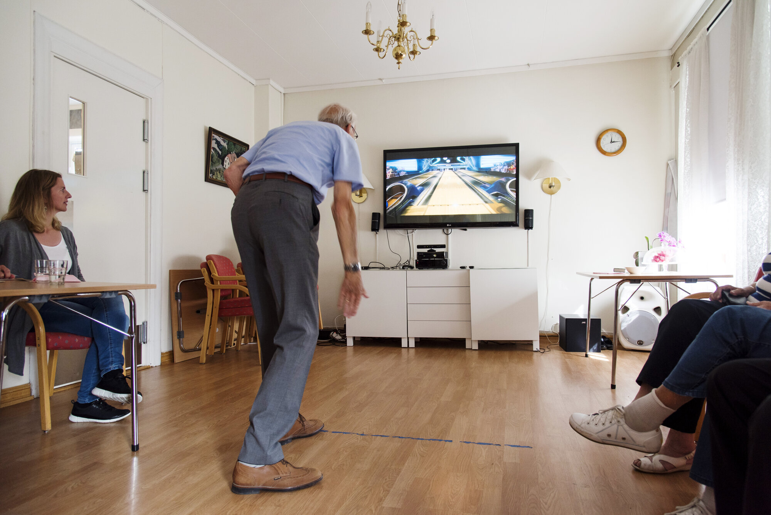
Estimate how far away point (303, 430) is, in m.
2.26
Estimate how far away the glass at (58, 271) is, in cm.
216.0
